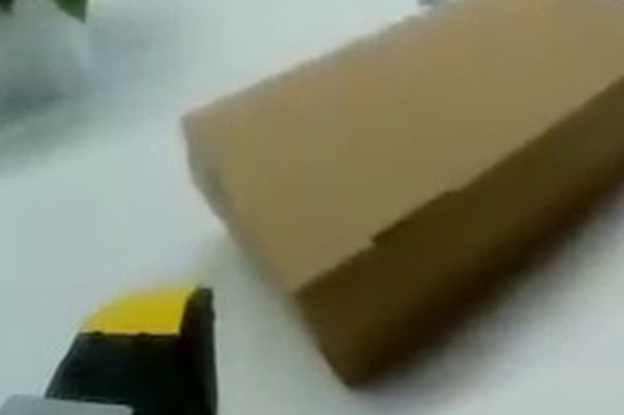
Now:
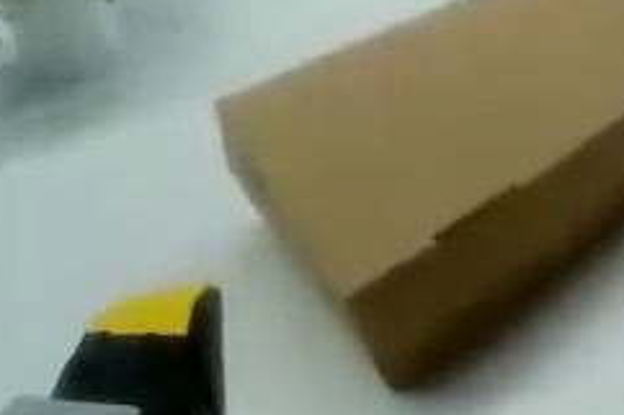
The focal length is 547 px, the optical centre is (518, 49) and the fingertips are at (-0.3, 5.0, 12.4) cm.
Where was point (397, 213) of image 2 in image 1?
[342, 218]
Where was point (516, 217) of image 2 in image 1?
[453, 221]
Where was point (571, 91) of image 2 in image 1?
[508, 103]
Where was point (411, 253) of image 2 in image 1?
[349, 255]
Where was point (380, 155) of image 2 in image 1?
[328, 167]
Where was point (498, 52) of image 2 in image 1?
[443, 68]
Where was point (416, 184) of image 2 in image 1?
[359, 192]
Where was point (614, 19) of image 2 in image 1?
[559, 34]
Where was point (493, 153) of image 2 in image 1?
[434, 161]
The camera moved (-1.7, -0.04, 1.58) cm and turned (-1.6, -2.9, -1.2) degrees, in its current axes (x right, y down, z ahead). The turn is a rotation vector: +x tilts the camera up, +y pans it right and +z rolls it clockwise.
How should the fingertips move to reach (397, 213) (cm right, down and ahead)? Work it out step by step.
Match in image 1: (342, 218)
Lens distortion: too large to triangulate
Depth by eye ~ 19.8 cm
Right of the camera ~ -4.6 cm
Down from the camera ~ 6.2 cm
From the fingertips = (right, down, depth) - fingertips = (-4.6, 6.2, 19.8) - (-0.3, 5.0, 12.4) = (-4.3, 1.2, 7.4) cm
Between the fingers? no
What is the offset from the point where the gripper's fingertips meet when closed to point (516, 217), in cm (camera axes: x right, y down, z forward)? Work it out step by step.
Match in image 1: (453, 221)
Lens distortion: too large to triangulate
Depth by eye ~ 21.7 cm
Right of the camera ~ 0.0 cm
Down from the camera ~ 6.9 cm
From the fingertips = (right, down, depth) - fingertips = (0.0, 6.9, 21.7) - (-0.3, 5.0, 12.4) = (0.3, 1.9, 9.3) cm
Between the fingers? no
